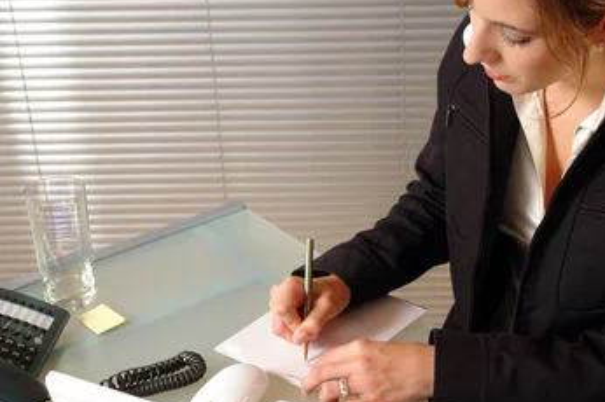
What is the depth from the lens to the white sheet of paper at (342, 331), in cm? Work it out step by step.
Edges: (216, 347), (414, 322)
Physical size across the line of sight: about 26.0 cm
Size in the image = sqrt((414 - 216)^2 + (347 - 322)^2) = 200 px
Focal length: about 1060 px
Depth = focal length * physical size / size in the image = 1060 * 26.0 / 200 = 137.8 cm
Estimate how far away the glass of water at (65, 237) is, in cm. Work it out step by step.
Edges: (57, 177), (70, 312)
Physical size across the line of sight: about 19.6 cm
Size in the image = sqrt((70 - 57)^2 + (312 - 177)^2) = 136 px
Depth = focal length * physical size / size in the image = 1060 * 19.6 / 136 = 152.8 cm
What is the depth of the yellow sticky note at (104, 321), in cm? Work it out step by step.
Edges: (77, 318), (125, 320)
Physical size across the line of sight: about 6.6 cm
Size in the image = sqrt((125 - 77)^2 + (320 - 318)^2) = 48 px
Depth = focal length * physical size / size in the image = 1060 * 6.6 / 48 = 145.8 cm
